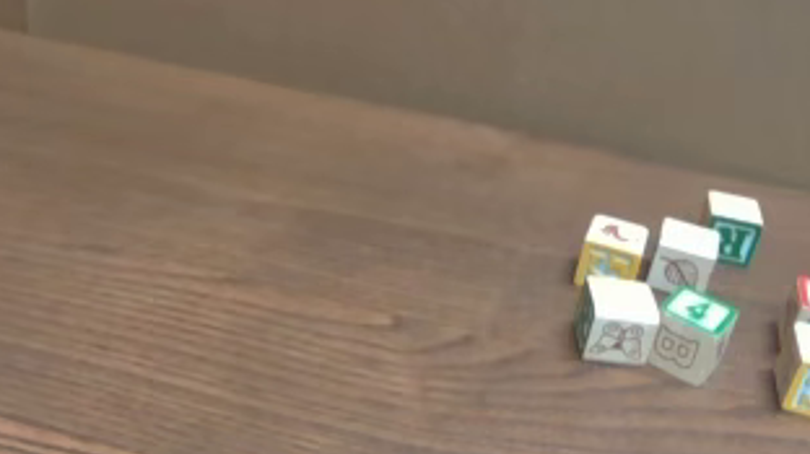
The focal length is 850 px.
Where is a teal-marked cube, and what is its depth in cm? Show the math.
Pixel: (733, 211)
Opposite edges: (734, 195), (734, 263)
Apparent size = 263 − 195 = 68 px
True size ≈ 4.0 cm
Depth = focal length × true size ÷ apparent size = 850 × 4.0 ÷ 68 = 50.0 cm
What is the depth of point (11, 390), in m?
0.337
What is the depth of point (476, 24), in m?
0.625
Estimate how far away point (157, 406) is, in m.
0.340
